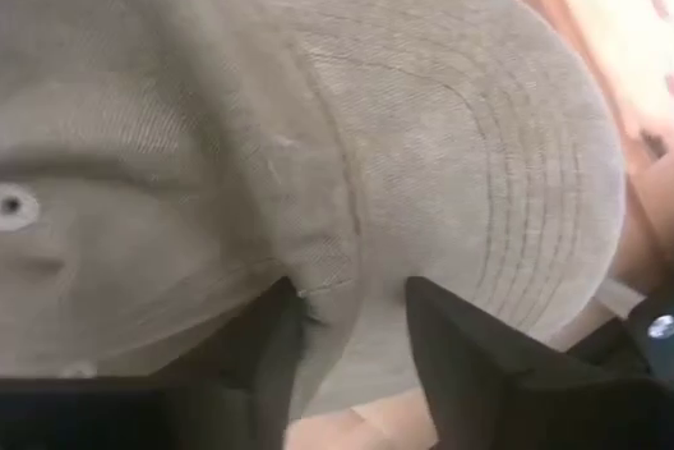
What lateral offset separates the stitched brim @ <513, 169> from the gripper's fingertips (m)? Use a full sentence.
With respect to the gripper tips, the lateral displacement of the stitched brim @ <513, 169> is 0.050 metres to the right.
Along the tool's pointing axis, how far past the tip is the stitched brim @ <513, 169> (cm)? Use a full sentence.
Ignoring sideways offset, the stitched brim @ <513, 169> is ahead of the fingertips along the approach axis by 3.0 centimetres.
